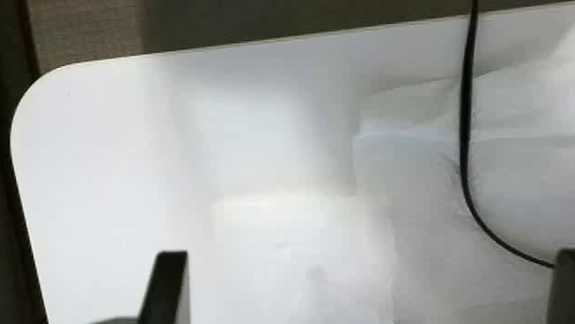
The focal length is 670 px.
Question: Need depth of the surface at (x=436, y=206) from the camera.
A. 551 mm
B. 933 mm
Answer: A

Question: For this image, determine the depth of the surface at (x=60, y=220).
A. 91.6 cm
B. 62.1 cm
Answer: B

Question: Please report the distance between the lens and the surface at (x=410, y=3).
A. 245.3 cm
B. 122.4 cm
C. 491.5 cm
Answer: B

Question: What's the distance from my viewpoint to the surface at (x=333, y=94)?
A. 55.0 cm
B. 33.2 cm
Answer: A

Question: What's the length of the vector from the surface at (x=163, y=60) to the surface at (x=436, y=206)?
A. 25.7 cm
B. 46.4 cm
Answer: A

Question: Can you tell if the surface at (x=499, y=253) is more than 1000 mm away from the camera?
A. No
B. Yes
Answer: A

